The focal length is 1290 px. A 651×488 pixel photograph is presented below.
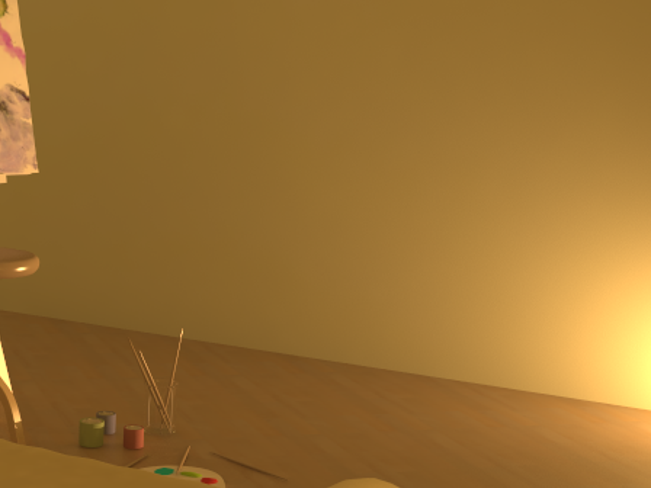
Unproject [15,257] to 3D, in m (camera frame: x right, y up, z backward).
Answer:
(-0.91, -0.04, -3.73)

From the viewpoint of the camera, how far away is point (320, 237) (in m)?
5.08

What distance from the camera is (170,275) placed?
5.35 m

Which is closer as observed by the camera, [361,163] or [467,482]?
[467,482]

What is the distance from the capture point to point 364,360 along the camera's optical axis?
16.6 ft

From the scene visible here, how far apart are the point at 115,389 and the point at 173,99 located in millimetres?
1398

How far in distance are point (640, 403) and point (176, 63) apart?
222cm

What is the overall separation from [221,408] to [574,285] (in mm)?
1369

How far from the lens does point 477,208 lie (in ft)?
15.8

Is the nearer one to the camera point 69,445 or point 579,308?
point 69,445

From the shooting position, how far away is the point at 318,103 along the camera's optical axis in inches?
198

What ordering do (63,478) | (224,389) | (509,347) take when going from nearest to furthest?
(63,478), (224,389), (509,347)

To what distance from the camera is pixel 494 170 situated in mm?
4794

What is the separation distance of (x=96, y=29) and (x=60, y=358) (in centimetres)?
144

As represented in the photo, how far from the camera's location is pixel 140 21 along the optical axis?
5.29m

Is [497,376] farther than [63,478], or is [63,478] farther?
[497,376]

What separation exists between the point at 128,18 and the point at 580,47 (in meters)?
1.84

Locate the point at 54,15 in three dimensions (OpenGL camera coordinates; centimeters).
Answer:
(-115, 98, -545)

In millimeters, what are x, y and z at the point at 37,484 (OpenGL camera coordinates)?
(-470, -393, -2056)

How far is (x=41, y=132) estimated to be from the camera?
5535 millimetres

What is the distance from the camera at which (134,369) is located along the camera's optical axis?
4.73 meters

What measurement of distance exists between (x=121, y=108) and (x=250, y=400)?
1583 millimetres

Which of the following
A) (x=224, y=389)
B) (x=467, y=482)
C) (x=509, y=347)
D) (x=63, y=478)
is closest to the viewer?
(x=63, y=478)
